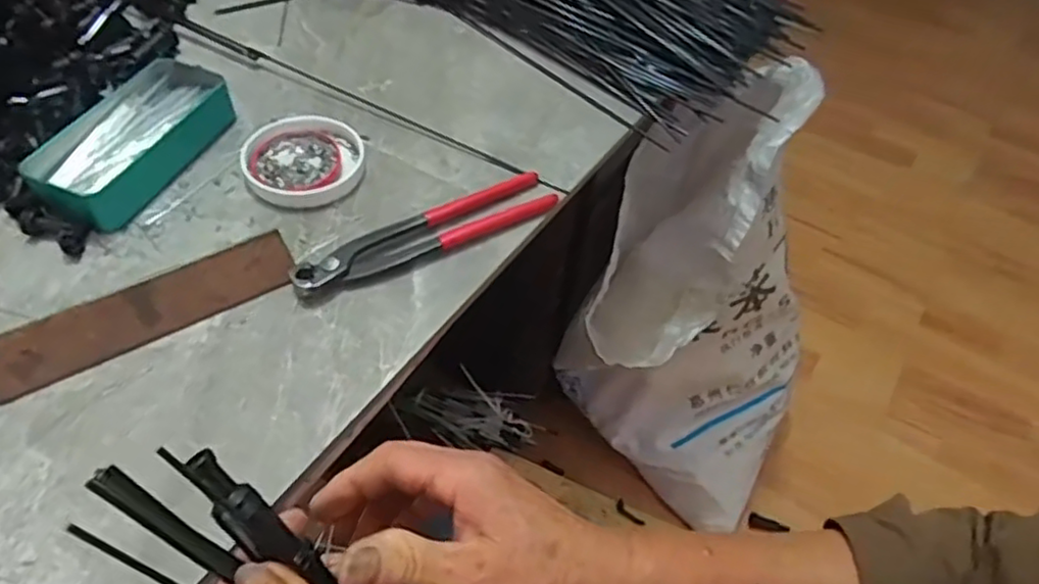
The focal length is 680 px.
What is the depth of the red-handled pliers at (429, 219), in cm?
47.8
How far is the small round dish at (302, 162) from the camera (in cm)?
51.8
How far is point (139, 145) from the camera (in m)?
0.49
